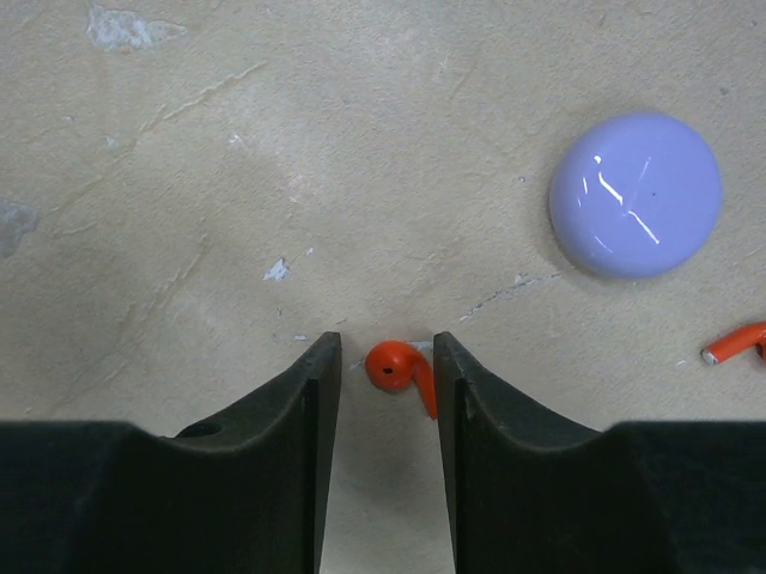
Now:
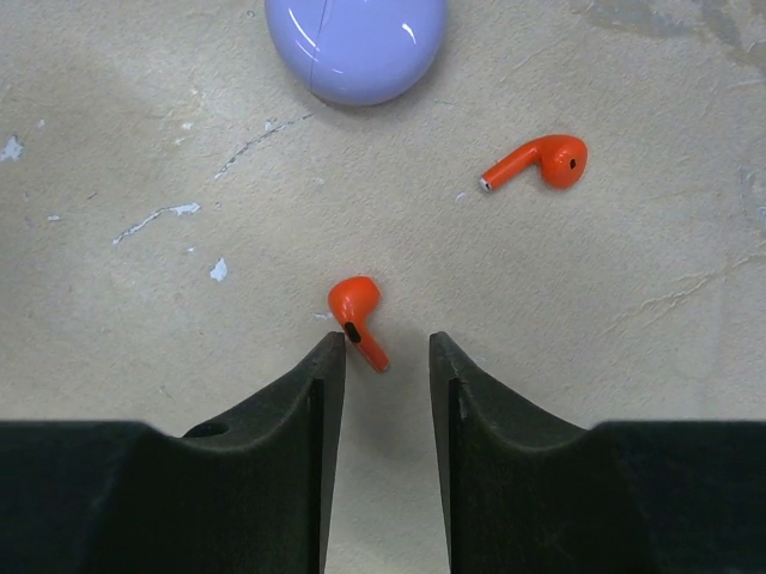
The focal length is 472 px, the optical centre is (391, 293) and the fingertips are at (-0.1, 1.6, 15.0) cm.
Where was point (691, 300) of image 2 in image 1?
out of view
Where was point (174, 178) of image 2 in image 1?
[421, 315]
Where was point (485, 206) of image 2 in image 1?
[702, 374]
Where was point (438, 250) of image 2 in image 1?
[653, 410]
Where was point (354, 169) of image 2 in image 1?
[590, 327]
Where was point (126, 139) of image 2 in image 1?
[385, 274]
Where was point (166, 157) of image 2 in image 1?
[419, 295]
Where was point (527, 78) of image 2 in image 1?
[757, 265]
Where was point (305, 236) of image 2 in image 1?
[533, 383]
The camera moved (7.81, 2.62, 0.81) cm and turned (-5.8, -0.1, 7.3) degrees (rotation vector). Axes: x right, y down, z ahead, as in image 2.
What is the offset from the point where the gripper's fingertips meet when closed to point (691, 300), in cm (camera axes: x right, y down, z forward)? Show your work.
In image 1: out of view, so can't triangulate
Depth by eye ≈ 16.2 cm
Right of the camera ≈ 10.5 cm
Down from the camera ≈ 0.3 cm
From the fingertips = (right, down, depth) − fingertips = (10.5, 0.3, 16.2) − (-0.1, 1.6, 15.0) = (10.6, -1.3, 1.2) cm
If I closed now, would that point be between the fingertips? no
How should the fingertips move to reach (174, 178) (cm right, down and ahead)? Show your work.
In image 1: (421, 315)
Lens distortion: small
Corrected for the turn = (421, 315) rotated by (5.8, 0.1, -7.3) degrees = (421, 263)
Parallax in x = 421 − 174 = 247 px
Pixels from centre = 421 − 391 = 30 px
Depth = (focal length × move right − pixels from centre × move ahead) ÷ parallax = (472 × 7.81 − 30 × 0.81) ÷ 247 = (3686.32 − 24.3) ÷ 247 = 3662.02 ÷ 247 = 14.8 cm
Right of the camera = (x − centre x) × depth ÷ focal length = (174 − 391) × 14.8 ÷ 472 = -6.8 cm
Down from the camera = (y − centre y) × depth ÷ focal length = (178 − 293) × 14.8 ÷ 472 = -3.6 cm
From the fingertips = (right, down, depth) − fingertips = (-6.8, -3.6, 14.8) − (-0.1, 1.6, 15.0) = (-6.7, -5.2, -0.2) cm
If I closed now, would that point be between the fingertips? no
